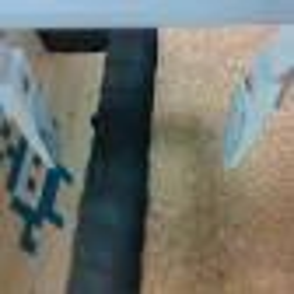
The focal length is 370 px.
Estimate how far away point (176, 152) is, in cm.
33.8
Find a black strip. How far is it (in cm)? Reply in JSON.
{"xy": [113, 176], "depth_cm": 16.3}
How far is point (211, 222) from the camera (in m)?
0.298
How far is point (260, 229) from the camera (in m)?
0.284
